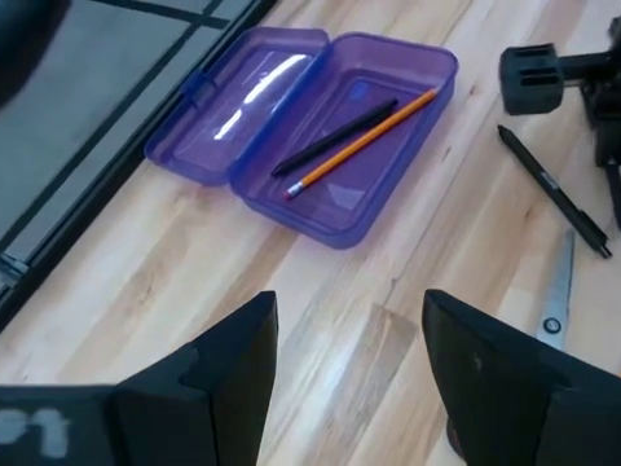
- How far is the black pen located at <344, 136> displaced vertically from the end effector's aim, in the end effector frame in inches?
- up by 0.3 inches
